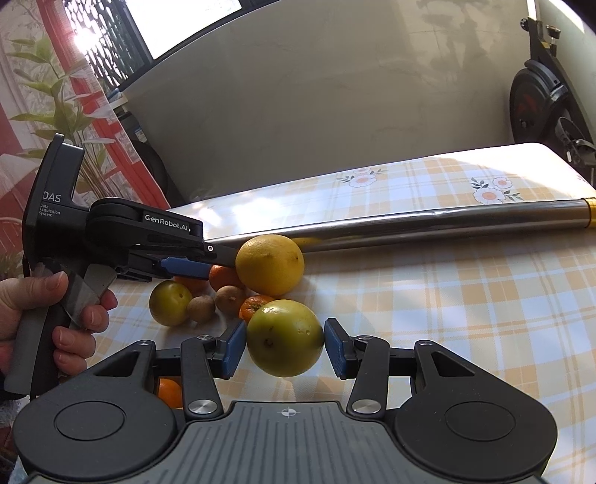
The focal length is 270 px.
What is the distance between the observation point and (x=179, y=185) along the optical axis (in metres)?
1.94

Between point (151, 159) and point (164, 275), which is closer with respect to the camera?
point (164, 275)

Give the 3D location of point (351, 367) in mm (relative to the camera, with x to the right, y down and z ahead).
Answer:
(23, 37, 91)

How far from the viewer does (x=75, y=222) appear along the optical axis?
0.14 m

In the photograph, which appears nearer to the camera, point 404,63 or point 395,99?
point 404,63

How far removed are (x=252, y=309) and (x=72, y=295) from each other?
0.492 ft

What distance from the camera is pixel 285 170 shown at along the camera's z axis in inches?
65.90

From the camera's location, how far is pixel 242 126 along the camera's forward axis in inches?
60.47

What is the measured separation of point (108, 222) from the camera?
14.9 cm

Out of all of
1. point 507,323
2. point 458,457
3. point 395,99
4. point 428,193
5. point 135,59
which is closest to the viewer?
point 458,457

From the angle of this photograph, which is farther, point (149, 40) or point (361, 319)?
point (149, 40)

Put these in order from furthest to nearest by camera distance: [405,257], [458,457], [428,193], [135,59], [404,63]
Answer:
[135,59]
[404,63]
[428,193]
[405,257]
[458,457]

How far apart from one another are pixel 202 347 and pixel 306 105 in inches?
61.69

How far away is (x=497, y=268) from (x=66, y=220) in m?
0.35

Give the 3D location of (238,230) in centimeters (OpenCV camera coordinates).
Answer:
(-7.2, -4.5, 42.0)

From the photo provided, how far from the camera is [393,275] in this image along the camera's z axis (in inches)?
9.76

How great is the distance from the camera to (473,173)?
31.7cm

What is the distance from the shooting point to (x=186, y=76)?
1.36 meters

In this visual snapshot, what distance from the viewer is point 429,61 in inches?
39.69

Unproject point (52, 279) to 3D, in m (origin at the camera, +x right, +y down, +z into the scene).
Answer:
(-0.151, 0.013, 0.134)

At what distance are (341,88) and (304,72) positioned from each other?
21.8cm

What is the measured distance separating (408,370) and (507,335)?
14.7cm

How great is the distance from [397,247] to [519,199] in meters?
0.18
